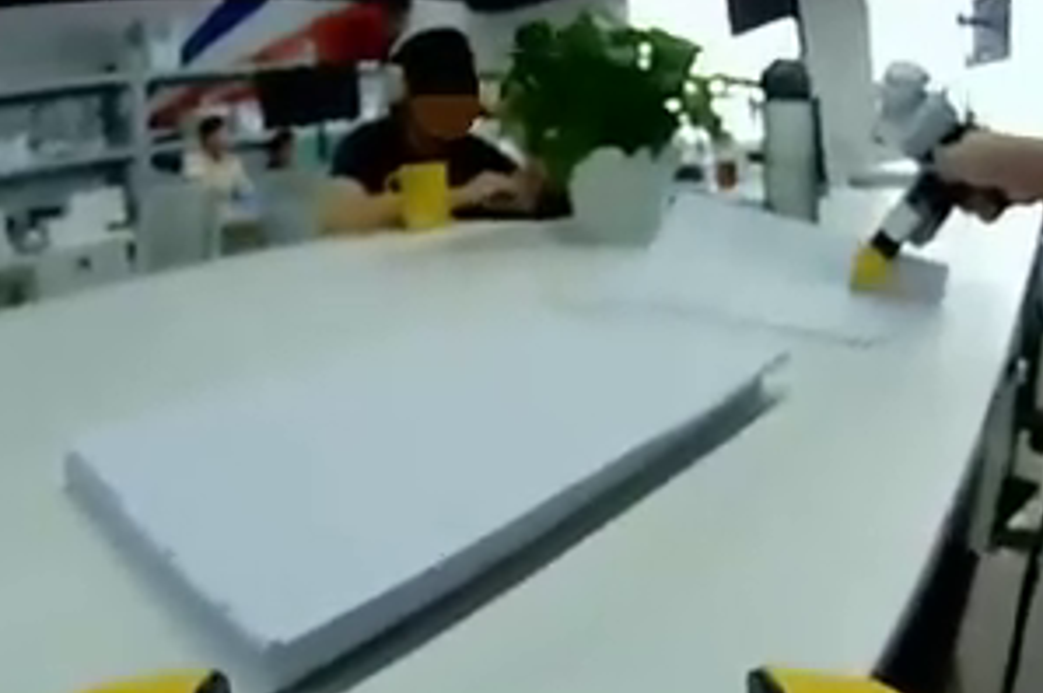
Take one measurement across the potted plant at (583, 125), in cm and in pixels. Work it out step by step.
Actual size ≈ 23.6 cm
Edges: (502, 108), (673, 144)
Size in pixels = √((673 − 502)² + (144 − 108)²) = 175 px
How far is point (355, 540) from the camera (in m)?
0.227
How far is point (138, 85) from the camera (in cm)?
467.6
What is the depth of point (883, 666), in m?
0.168
